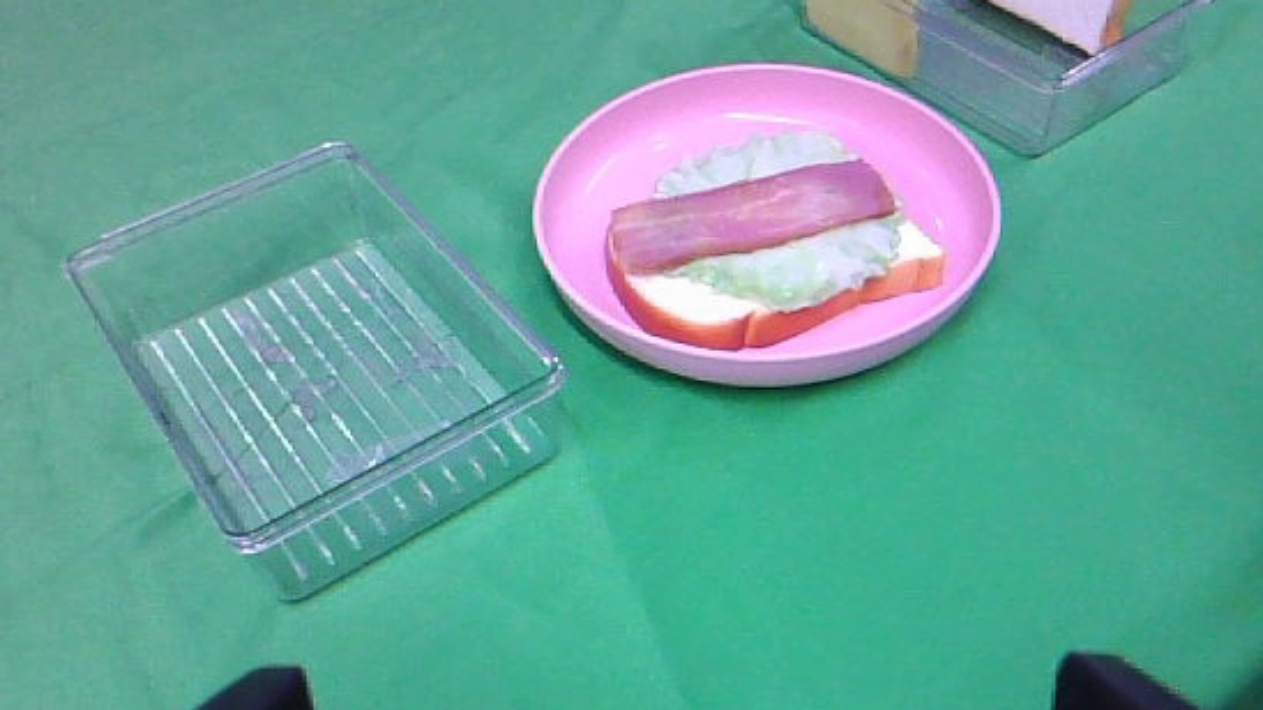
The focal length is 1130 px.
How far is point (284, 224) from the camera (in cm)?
53.0
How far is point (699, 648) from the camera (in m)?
0.405
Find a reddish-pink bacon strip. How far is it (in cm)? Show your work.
Pixel: (660, 236)
Edges: (611, 245), (886, 186)
Span in pixels = √((886 − 611)² + (245 − 186)²) = 281 px
True span ≈ 12.8 cm
Distance from the camera = focal length × true span ÷ span in pixels = 1130 × 12.8 ÷ 281 = 51.5 cm
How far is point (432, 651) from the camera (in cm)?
40.8
